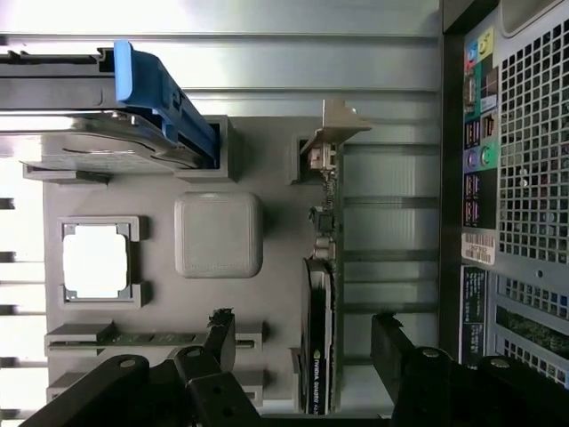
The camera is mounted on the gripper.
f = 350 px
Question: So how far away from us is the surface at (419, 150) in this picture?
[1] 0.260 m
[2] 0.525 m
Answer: 1

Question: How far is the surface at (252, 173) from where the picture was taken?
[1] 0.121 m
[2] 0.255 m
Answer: 2

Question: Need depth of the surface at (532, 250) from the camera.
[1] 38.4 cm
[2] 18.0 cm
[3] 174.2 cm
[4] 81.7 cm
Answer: 2

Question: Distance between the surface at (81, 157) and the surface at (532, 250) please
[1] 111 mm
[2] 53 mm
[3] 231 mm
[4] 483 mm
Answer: 3

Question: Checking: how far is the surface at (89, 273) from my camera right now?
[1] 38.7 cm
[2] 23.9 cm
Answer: 2

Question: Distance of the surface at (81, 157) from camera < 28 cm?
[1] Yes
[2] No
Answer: 1

